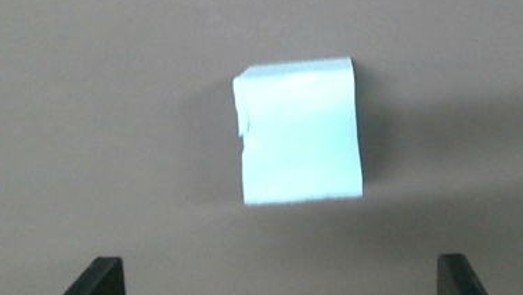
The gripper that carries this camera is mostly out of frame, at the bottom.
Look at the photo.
Q: what in-plane offset gets the end effector aligned with the blue block located at 295,108 in the wrist cam view
Options: right: 0.0 centimeters / up: 4.5 centimeters | right: 0.0 centimeters / down: 4.5 centimeters
A: right: 0.0 centimeters / up: 4.5 centimeters
Q: Compute the distance along the gripper's forward axis from the finger tips to the blue block located at 295,108.
Options: 8.8 centimeters | 16.4 centimeters | 4.7 centimeters | 2.5 centimeters
A: 8.8 centimeters
